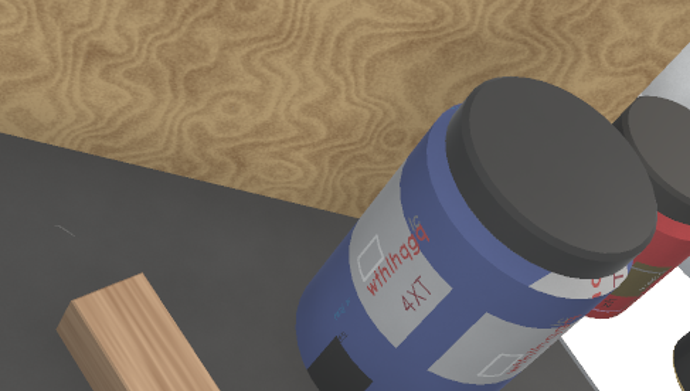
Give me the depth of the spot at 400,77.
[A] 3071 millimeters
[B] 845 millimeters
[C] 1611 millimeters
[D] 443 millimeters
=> D
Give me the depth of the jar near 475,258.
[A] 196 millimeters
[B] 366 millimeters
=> B
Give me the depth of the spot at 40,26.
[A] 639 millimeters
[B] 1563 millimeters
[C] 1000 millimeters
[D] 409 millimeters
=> D
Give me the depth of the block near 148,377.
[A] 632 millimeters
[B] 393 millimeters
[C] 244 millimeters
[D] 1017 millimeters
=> B
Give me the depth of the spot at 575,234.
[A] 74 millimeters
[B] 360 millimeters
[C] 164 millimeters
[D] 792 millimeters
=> B
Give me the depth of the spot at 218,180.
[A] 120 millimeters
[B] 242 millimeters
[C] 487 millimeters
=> C
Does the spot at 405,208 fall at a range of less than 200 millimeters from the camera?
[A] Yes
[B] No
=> B
